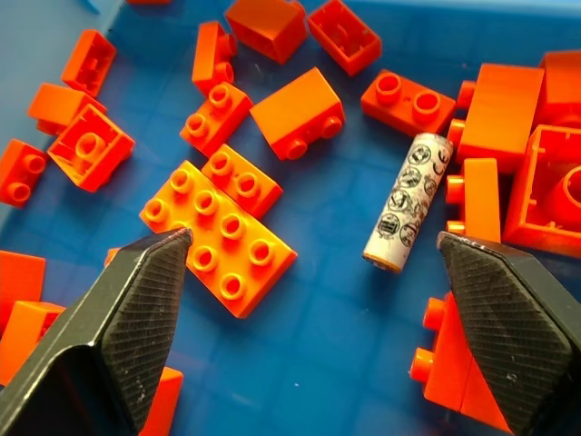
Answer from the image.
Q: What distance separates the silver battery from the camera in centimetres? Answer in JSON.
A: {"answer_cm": 11.9}
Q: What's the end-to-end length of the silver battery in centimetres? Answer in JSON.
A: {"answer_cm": 5.0}
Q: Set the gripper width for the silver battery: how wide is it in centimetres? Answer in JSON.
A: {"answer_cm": 1.3}
